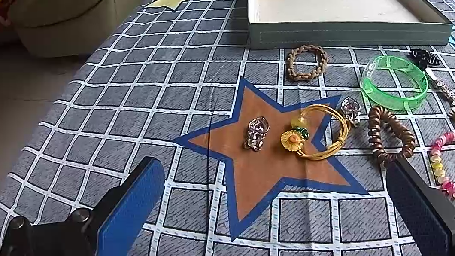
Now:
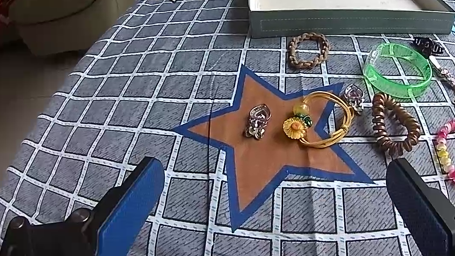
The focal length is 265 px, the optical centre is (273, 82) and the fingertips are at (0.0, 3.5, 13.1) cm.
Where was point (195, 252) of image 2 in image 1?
out of view
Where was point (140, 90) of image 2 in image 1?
[140, 100]
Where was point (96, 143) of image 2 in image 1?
[97, 152]
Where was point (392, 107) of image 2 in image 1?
[388, 120]
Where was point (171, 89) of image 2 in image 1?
[171, 100]
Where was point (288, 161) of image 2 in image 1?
[286, 173]
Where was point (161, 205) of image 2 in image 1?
[161, 214]
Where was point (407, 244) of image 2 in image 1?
[400, 253]
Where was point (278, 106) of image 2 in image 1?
[277, 118]
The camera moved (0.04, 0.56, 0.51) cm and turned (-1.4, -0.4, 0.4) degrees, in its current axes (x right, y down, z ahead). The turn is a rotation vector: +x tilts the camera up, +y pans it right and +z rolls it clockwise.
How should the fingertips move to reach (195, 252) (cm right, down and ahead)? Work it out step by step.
In image 1: out of view, so can't triangulate
Depth by eye ≈ 13.9 cm
Right of the camera ≈ -5.0 cm
Down from the camera ≈ 10.9 cm
Offset = (right, down, depth) - fingertips = (-5.0, 10.9, 13.9) - (0.0, 3.5, 13.1) = (-5.0, 7.4, 0.8) cm
Would the fingertips close on that exact spot? no
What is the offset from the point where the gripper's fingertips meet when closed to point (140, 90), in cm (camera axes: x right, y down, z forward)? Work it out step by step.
In image 1: (140, 100)
Lens distortion: too large to triangulate
Depth by eye ≈ 25.5 cm
Right of the camera ≈ -14.1 cm
Down from the camera ≈ 0.8 cm
Offset = (right, down, depth) - fingertips = (-14.1, 0.8, 25.5) - (0.0, 3.5, 13.1) = (-14.1, -2.7, 12.4) cm
Would the fingertips close on that exact spot? no
